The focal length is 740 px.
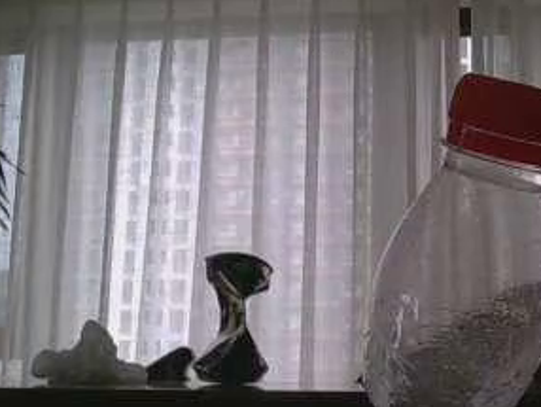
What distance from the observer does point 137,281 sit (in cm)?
284.0

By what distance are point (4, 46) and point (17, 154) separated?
0.472 m

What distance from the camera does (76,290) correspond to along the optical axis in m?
2.912

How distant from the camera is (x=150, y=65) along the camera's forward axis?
305.0 centimetres

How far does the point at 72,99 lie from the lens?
3111mm

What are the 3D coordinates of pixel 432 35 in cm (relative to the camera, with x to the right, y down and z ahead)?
(61.2, -63.6, 280.0)

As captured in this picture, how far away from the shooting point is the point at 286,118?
2.855 metres

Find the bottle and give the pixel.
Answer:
[462, 317]

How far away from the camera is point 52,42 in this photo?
3.195 m

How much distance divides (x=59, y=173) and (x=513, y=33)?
5.970ft

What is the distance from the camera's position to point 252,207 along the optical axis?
2799mm

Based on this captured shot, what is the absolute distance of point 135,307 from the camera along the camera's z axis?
110.86 inches

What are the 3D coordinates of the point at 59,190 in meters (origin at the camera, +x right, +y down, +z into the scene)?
(-0.796, -0.044, 3.031)

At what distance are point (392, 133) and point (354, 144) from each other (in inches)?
5.75

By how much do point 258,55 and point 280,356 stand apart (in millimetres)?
1156
